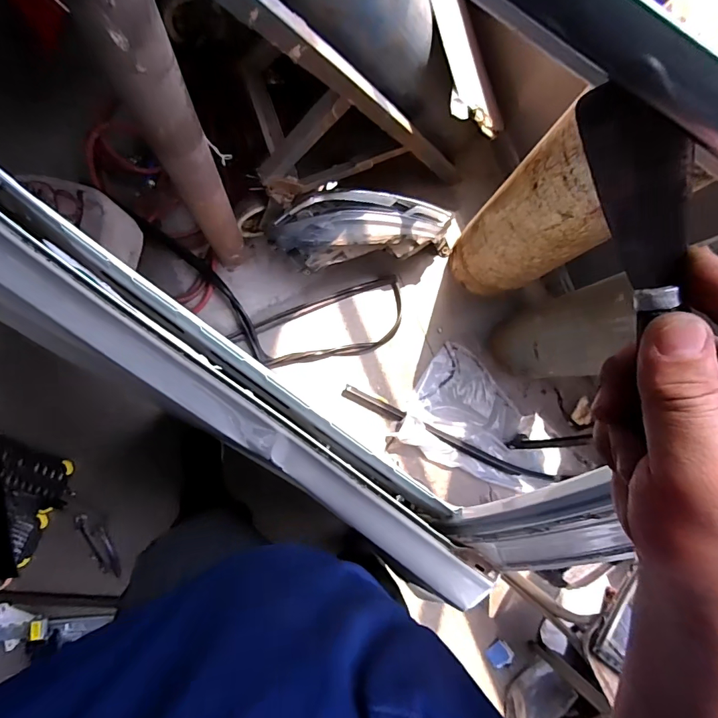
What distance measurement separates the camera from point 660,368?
0.551 feet

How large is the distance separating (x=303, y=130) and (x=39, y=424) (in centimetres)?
109.8

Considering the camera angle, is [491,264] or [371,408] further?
[371,408]

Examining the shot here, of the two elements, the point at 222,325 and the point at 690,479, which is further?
the point at 222,325

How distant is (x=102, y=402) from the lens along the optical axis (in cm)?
124.1

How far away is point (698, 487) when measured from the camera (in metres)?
0.156

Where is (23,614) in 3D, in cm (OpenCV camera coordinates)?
(-93.2, 71.0, 119.4)

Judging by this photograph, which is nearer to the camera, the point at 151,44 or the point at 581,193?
the point at 151,44

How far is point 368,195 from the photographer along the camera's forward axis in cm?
131.7

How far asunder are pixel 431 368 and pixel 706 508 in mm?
1259

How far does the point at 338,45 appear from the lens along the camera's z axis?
791 mm

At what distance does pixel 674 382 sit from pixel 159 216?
141.7cm

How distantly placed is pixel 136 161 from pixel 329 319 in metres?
0.756

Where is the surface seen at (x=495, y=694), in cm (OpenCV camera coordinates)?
(42.1, 103.7, 132.6)

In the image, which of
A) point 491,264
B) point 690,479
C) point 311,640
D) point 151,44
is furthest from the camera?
point 491,264

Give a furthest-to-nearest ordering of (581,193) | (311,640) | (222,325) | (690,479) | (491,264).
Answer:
(222,325) → (491,264) → (581,193) → (311,640) → (690,479)

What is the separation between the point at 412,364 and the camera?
1.413 meters

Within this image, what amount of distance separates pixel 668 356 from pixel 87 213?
1.237 metres

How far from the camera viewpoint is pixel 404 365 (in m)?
1.412

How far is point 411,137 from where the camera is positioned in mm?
1097

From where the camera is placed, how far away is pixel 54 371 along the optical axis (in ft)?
3.926

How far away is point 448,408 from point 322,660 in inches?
48.61

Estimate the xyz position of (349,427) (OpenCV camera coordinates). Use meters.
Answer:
(-0.031, 0.218, 1.366)
